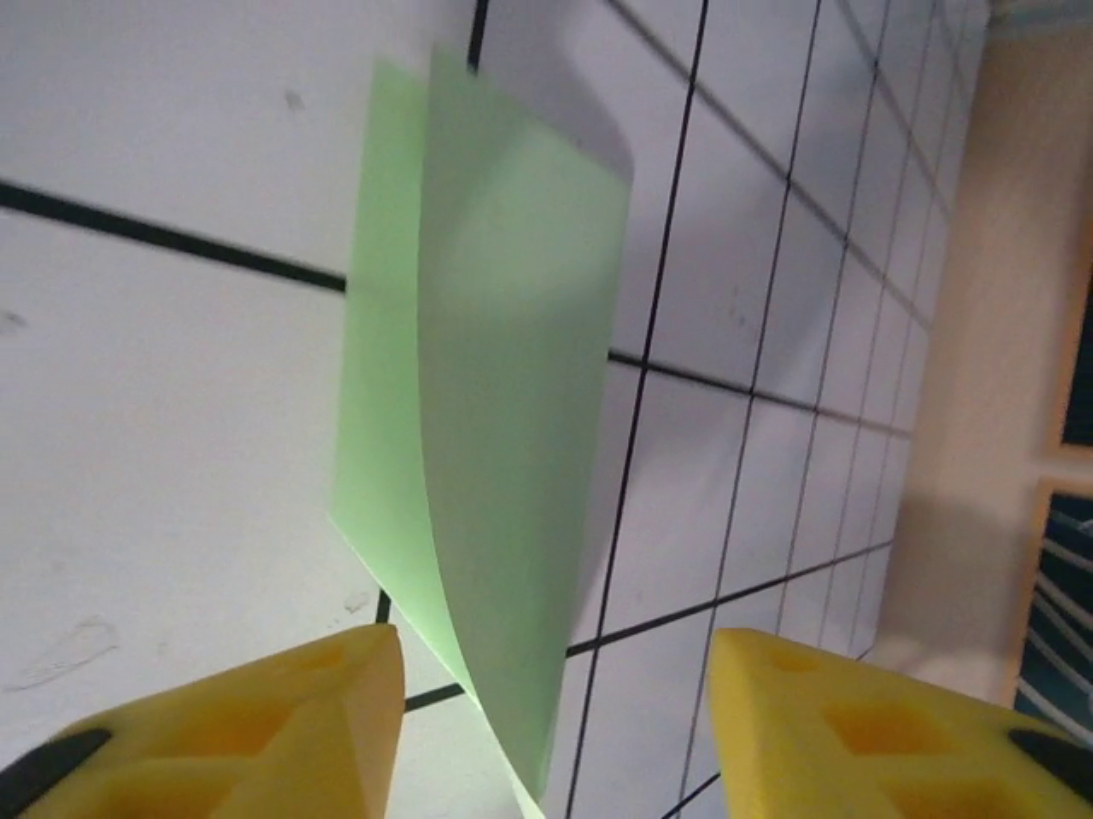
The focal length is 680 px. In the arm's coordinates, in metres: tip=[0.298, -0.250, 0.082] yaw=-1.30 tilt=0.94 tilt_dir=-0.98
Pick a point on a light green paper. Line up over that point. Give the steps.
Light green paper: pixel (484, 277)
Going straight down, the gripper lands at: (274, 538)
Offset right in the picture ≈ 0.059 m
Offset up in the picture ≈ 0.052 m
Picture right, in the arm's axes = (cos(yaw), sin(yaw)) = (cos(-1.30), sin(-1.30)) = (0.267, -0.964)
Picture up, in the arm's axes = (-sin(yaw), cos(yaw)) = (0.964, 0.267)
Move = offset right × picture right + offset up × picture up = 0.059 × (0.267, -0.964) + 0.052 × (0.964, 0.267) = (0.066, -0.043) m
Target = tip + move = (0.298, -0.250) + (0.066, -0.043) = (0.364, -0.293) m
Length of the move = √(0.066² + (-0.043)²) = 0.079 m
Lined up before moving (within 0.02 m)? 0.079 ≥ 0.02, so no
